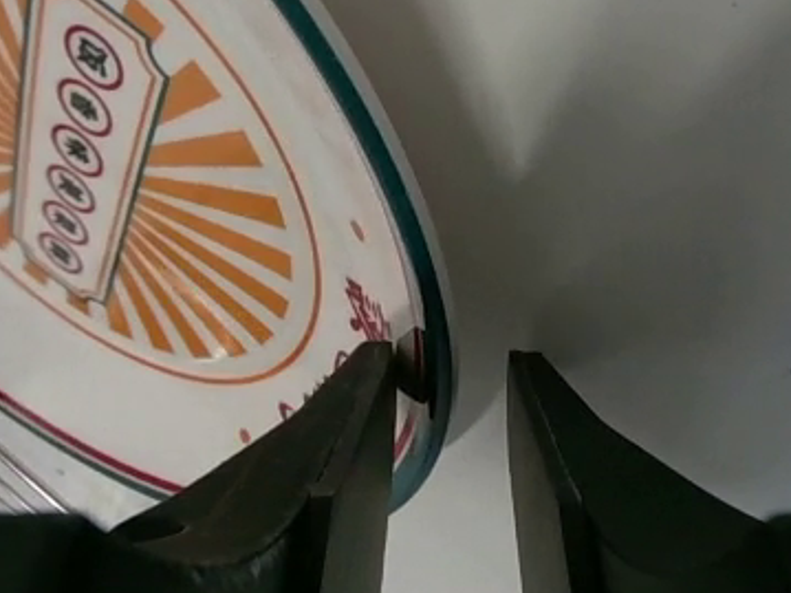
Operator: What is the distance between the camera and the plate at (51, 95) in millimetres? Roughly is fine.
Robot: About 150 mm
Operator: State the lateral offset of the plate with respect to the gripper tips. (Unit: millimetres) Roughly is fine.
Robot: 68 mm left
